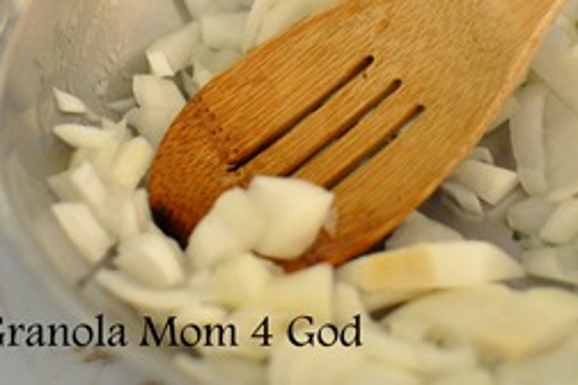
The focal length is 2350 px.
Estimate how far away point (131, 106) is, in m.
0.655
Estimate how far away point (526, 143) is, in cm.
63.5
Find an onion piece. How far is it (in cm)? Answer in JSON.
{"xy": [432, 266], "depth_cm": 58.9}
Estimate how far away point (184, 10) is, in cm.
68.0
